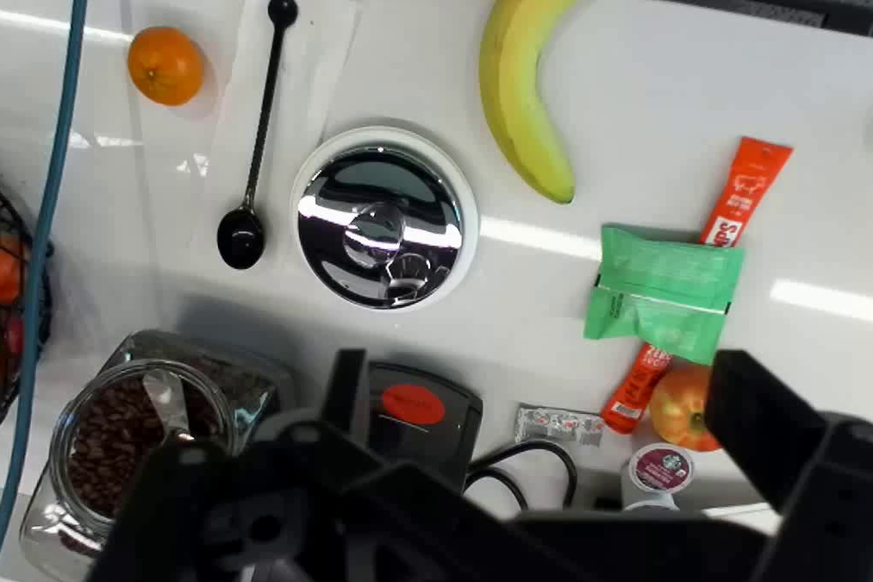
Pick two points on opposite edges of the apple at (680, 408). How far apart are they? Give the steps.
Physical span ≈ 6.1 cm
Edges: (676, 366), (684, 446)
Span in pixels = √((684 - 676)² + (446 - 366)²) = 80 px
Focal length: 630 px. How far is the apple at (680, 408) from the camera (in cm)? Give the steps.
Distance from the camera = focal length · physical span / span in pixels = 630 · 6.1 / 80 = 48.0 cm
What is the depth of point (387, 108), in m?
0.469
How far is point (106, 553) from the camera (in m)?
0.086
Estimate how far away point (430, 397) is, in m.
0.501
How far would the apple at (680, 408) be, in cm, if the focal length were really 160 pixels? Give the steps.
Distance from the camera = focal length · physical span / span in pixels = 160 · 6.1 / 80 = 12.2 cm
